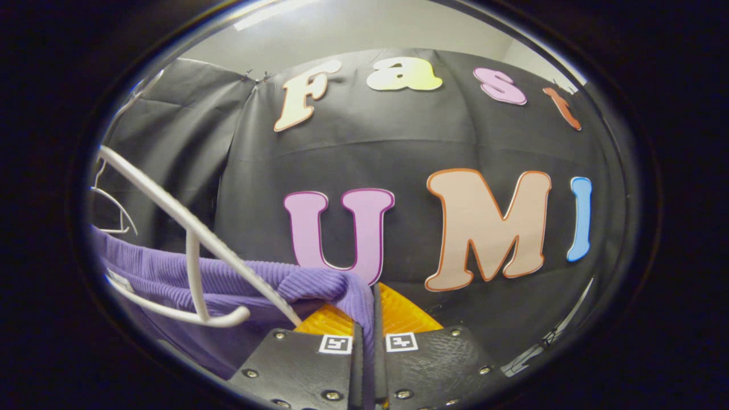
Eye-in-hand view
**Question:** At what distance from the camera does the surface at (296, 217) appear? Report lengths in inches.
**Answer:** Approx. 18.3 inches.

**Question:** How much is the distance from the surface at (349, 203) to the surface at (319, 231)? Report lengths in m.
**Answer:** Approx. 0.116 metres.

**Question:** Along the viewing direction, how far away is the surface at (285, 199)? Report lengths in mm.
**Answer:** Approx. 479 millimetres.

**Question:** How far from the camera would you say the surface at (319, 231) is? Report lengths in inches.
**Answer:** Approx. 17.6 inches.

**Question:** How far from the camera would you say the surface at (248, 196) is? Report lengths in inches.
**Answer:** Approx. 20.1 inches.

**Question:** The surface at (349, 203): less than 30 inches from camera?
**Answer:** Yes.

